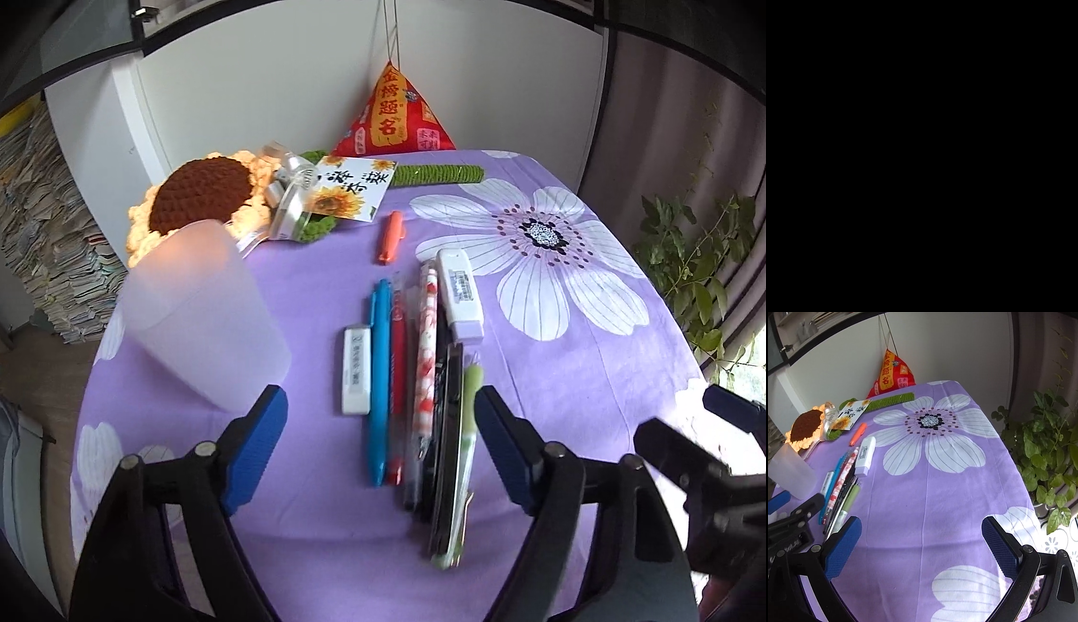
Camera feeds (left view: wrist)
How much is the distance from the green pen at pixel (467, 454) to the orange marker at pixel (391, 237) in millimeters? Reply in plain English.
The straight-line distance between the green pen at pixel (467, 454) and the orange marker at pixel (391, 237) is 180 mm.
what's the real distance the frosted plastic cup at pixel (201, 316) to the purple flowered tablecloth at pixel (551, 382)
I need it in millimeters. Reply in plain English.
The segment joining the frosted plastic cup at pixel (201, 316) and the purple flowered tablecloth at pixel (551, 382) has a length of 200 mm.
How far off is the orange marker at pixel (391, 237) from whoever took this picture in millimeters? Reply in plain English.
The camera's distance to the orange marker at pixel (391, 237) comes out to 245 mm.
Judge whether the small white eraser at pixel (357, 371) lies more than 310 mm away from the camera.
No.
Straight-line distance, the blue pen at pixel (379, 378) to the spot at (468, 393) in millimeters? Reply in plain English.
The distance of the blue pen at pixel (379, 378) from the spot at (468, 393) is about 53 mm.
